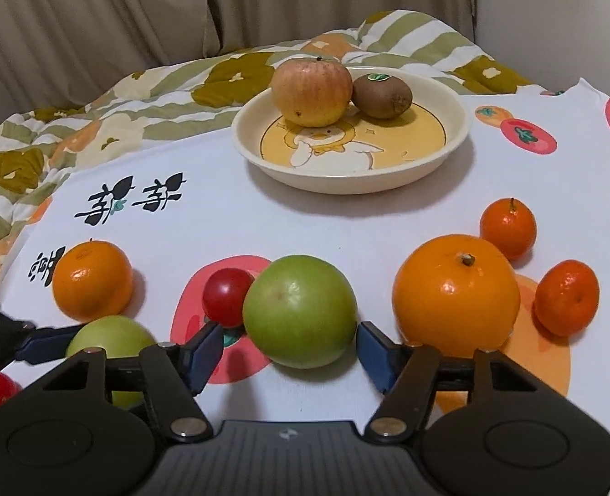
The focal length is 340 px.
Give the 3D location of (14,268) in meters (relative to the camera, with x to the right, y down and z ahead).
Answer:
(-0.303, 0.022, 0.259)

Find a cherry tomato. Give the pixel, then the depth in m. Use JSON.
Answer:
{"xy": [226, 297], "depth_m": 0.174}

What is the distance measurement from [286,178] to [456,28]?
1410 millimetres

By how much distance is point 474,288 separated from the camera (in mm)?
127

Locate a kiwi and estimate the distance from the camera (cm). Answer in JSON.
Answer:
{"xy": [381, 95], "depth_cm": 27.0}

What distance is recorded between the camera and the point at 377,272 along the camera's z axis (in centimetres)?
19.6

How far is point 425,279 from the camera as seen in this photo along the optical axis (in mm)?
139

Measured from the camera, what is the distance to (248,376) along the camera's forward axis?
0.543 ft

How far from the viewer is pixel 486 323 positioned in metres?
0.125

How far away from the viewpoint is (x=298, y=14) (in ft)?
3.619

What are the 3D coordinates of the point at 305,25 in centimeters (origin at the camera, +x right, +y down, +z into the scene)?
(1.1, -87.9, 113.9)

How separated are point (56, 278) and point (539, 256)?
0.314 m

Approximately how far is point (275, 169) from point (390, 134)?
4.81 inches

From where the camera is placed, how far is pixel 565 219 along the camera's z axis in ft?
0.643

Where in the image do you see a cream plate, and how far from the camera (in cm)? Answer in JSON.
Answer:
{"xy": [459, 127], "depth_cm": 23.6}

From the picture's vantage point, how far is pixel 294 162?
0.886ft

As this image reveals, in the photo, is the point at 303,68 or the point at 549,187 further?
the point at 303,68

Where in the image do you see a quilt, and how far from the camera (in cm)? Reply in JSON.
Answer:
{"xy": [53, 149], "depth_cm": 88.1}

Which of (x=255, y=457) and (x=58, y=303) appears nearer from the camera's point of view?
(x=255, y=457)

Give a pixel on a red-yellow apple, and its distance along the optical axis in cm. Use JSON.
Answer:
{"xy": [311, 91], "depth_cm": 26.0}

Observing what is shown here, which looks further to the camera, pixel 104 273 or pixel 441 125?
pixel 441 125

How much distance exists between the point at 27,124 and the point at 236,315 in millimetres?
1412
